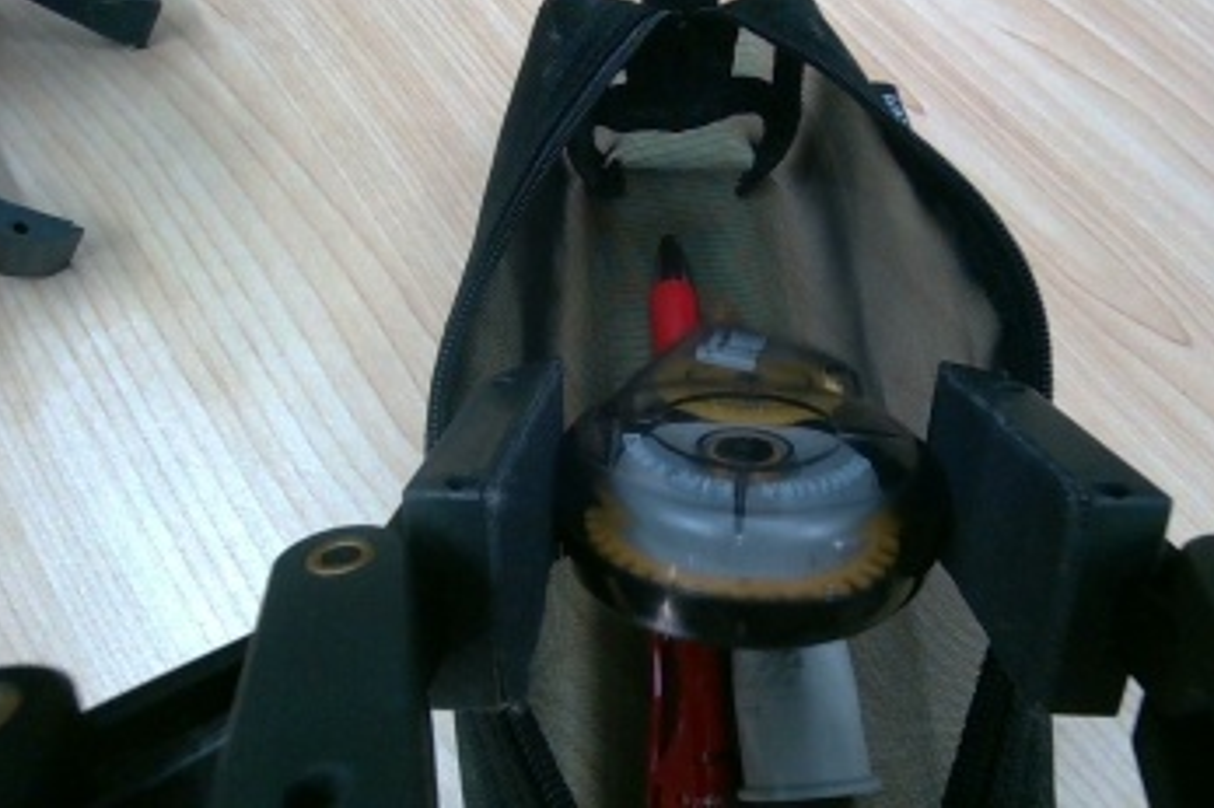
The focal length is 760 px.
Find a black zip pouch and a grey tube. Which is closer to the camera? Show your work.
Black zip pouch: pixel (495, 267), depth: about 11.8 cm
Grey tube: pixel (795, 732), depth: about 14.0 cm
Compare the depths: 11.8 < 14.0
Closer: black zip pouch
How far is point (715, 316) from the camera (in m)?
0.197
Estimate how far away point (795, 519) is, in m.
0.082
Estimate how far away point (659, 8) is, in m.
0.153
